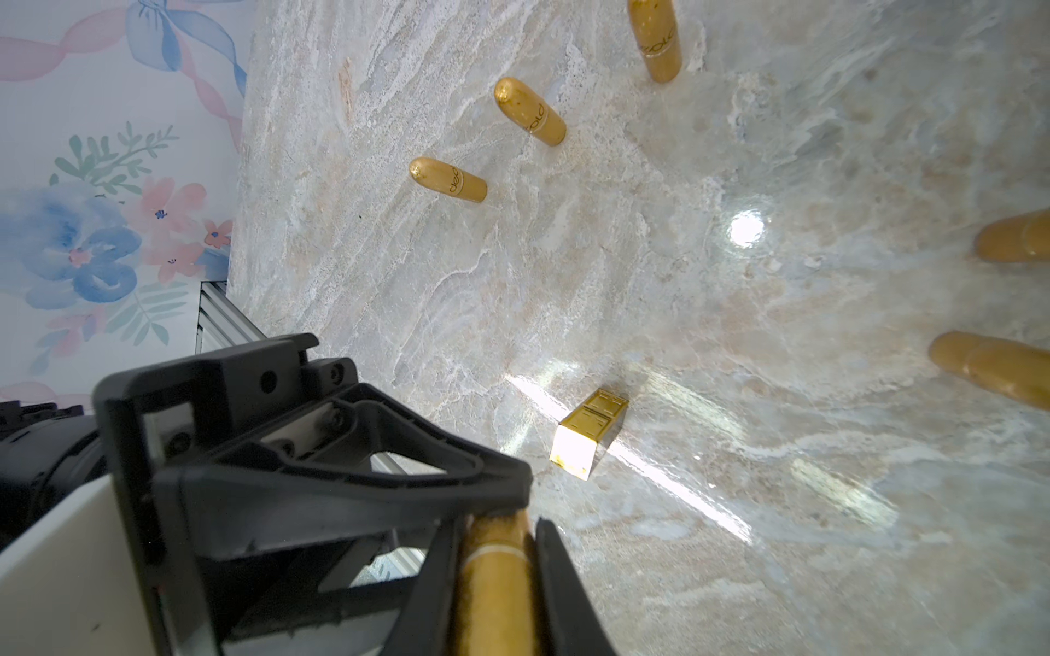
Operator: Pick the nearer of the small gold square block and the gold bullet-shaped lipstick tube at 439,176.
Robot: small gold square block
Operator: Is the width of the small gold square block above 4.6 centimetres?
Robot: No
